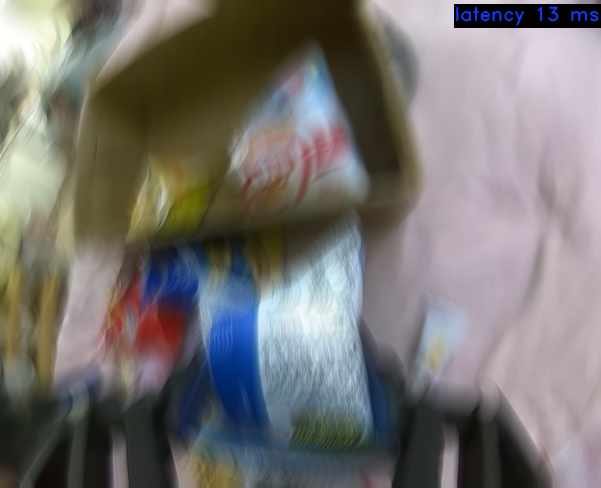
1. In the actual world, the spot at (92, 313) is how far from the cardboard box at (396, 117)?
Roughly 37.5 cm.
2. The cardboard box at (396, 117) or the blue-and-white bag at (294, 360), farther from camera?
Farther: the cardboard box
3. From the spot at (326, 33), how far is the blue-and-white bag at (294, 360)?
I'd say 26.2 cm.
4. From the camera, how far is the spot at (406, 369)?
Approximately 15.0 cm.
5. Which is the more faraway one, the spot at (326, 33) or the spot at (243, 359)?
It's the spot at (326, 33).
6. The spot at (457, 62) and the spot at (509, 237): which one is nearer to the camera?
The spot at (509, 237) is closer.
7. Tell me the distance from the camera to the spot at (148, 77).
The camera is 21.5 cm from the spot at (148, 77).
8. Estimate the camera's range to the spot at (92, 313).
About 26.5 cm from the camera.
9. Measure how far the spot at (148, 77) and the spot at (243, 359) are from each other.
Roughly 28.7 cm.
